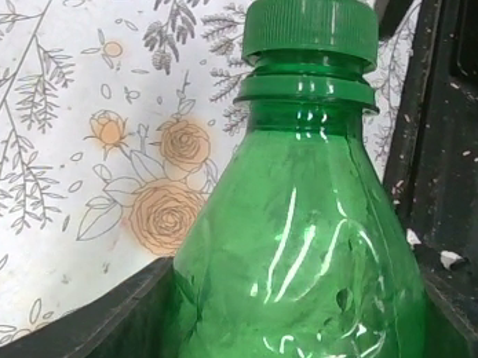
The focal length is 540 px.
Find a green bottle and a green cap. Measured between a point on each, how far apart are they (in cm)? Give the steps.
Green bottle: at (294, 342), depth ≈ 9.7 cm
Green cap: at (284, 21), depth ≈ 10.7 cm
Gap across the image ≈ 6.1 cm
Depth gap = 10.7 - 9.7 = 1.0 cm
Total distance = √(gap across the image² + depth gap²) = √(6.1² + 1.0²) = 6.2 cm
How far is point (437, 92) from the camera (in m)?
0.36
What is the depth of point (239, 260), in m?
0.10
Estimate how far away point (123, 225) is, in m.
0.26
